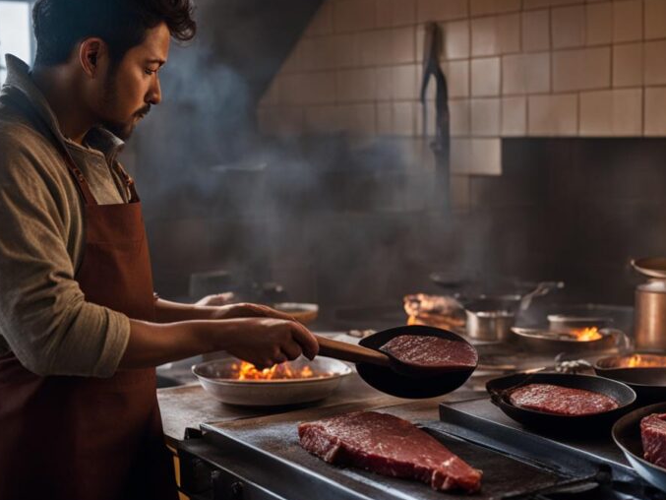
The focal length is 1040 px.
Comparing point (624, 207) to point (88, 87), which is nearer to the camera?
point (88, 87)

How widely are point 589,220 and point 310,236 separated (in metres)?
1.35

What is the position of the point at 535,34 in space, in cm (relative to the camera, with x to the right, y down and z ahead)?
(80, -85, 407)

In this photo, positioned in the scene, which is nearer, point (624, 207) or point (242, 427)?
point (242, 427)

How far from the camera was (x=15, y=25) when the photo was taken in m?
5.26

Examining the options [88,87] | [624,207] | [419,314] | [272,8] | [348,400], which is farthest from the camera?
[272,8]

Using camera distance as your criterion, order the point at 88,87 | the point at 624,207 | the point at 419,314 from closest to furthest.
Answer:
the point at 88,87, the point at 419,314, the point at 624,207

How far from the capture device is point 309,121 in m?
5.35

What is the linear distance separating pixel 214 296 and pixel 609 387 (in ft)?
3.31

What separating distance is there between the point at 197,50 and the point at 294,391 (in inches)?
121

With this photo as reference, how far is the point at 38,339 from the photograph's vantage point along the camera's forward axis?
5.81ft

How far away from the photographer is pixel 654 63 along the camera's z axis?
141 inches

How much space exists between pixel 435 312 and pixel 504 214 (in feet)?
3.88

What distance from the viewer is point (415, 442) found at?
193cm

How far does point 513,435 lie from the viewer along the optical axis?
80.2 inches

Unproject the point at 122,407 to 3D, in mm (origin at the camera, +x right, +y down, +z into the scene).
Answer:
(-414, 311, 2082)

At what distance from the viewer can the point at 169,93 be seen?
522 centimetres

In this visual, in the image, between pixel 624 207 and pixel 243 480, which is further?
pixel 624 207

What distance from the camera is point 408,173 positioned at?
4.83 meters

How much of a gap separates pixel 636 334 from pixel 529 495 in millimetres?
1492

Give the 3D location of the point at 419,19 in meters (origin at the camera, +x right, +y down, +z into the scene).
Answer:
(0.39, -1.03, 4.62)

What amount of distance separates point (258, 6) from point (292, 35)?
0.29 meters

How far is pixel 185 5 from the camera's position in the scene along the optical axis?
6.81 ft
